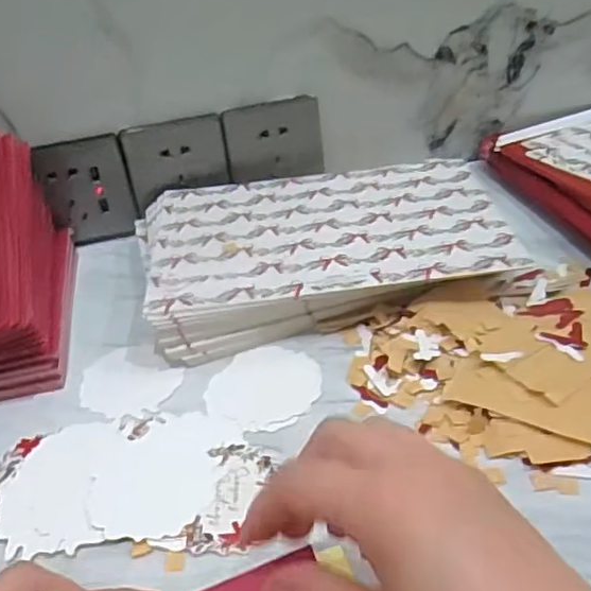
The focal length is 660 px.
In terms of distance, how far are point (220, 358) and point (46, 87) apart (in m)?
0.30

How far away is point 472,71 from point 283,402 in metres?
0.37

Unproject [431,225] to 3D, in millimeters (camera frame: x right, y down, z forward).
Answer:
(101, -52, 487)

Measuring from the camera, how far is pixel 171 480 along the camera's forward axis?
1.200 feet

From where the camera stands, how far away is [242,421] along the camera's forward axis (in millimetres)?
400

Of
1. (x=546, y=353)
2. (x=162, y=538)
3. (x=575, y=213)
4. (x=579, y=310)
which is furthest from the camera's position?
(x=575, y=213)

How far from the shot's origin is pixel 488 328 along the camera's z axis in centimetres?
42.6

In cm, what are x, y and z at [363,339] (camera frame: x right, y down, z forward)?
(4.6, 3.0, 44.9)

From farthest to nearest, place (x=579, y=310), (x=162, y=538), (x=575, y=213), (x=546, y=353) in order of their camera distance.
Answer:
(x=575, y=213) → (x=579, y=310) → (x=546, y=353) → (x=162, y=538)

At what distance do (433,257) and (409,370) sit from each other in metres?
0.09

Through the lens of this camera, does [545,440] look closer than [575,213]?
Yes

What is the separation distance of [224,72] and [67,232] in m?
0.21

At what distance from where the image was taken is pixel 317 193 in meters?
0.55

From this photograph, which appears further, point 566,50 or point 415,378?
point 566,50

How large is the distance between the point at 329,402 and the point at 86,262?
0.27m

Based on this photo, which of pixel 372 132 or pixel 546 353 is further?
pixel 372 132

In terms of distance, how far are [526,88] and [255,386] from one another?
0.41 meters

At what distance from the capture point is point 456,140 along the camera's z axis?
63.2cm

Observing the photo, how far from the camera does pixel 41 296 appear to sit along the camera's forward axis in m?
0.43

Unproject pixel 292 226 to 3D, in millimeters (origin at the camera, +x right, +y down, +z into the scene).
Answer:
(-2, -53, 505)

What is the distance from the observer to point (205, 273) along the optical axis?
1.527 ft

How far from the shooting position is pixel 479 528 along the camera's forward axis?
21.0 centimetres

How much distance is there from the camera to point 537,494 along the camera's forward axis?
1.117 feet
